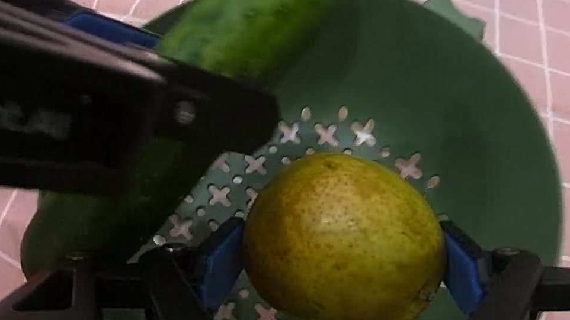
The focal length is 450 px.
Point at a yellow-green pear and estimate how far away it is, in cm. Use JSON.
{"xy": [342, 245], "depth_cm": 10.5}
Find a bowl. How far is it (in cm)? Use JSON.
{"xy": [467, 103], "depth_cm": 19.3}
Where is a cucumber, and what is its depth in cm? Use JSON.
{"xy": [259, 14], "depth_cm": 12.4}
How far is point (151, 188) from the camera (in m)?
0.107
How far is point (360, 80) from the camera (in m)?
0.229
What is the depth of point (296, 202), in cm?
11.3
